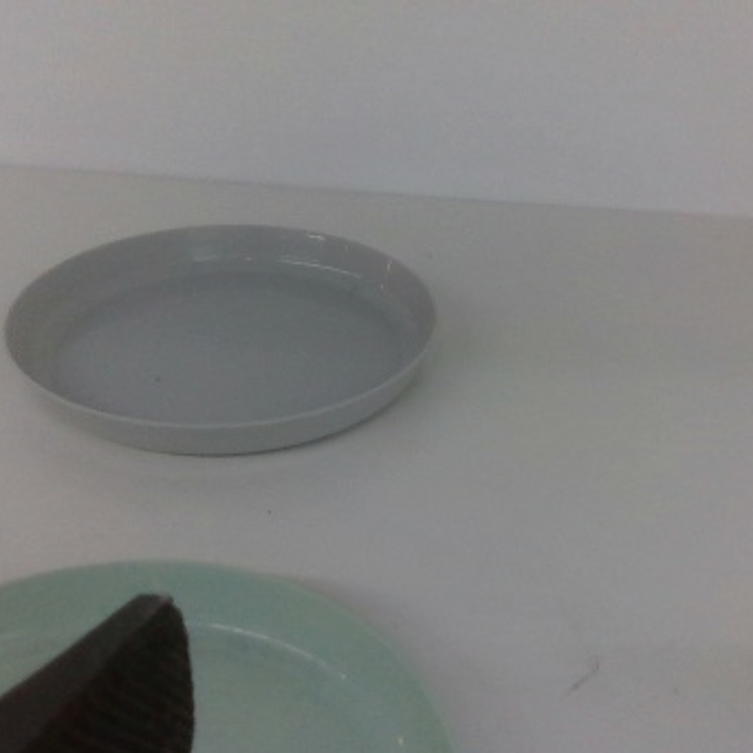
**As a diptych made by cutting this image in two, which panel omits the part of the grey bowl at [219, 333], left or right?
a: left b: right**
b: right

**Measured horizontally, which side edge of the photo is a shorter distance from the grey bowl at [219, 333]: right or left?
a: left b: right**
a: left

